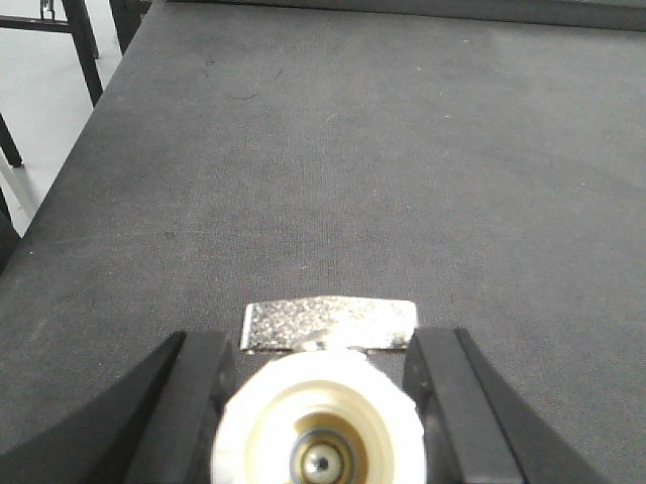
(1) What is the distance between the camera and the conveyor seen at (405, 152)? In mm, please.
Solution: approximately 563 mm
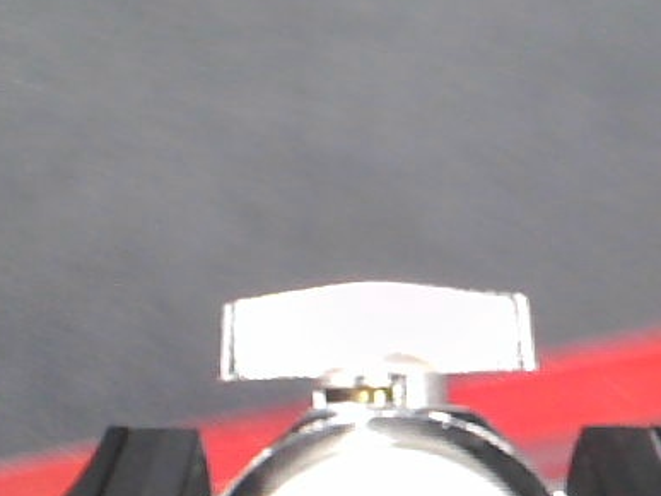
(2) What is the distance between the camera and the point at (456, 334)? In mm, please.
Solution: approximately 125 mm
